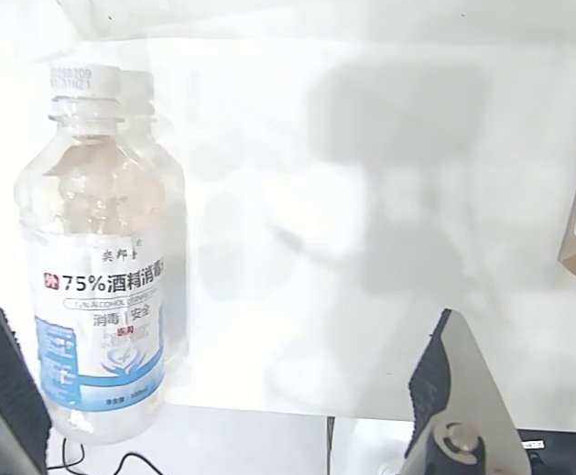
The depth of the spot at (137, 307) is 19 centimeters.
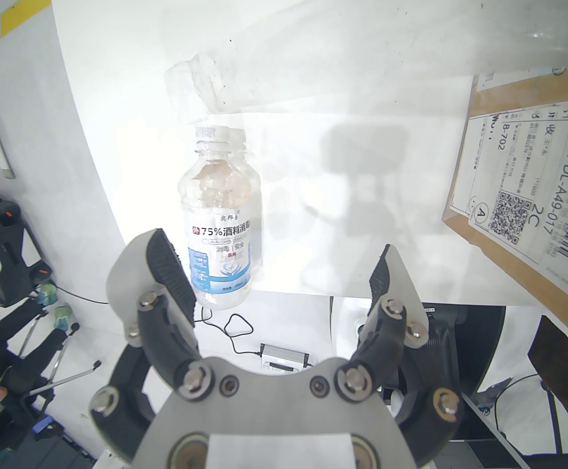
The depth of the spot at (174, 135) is 22 centimeters.
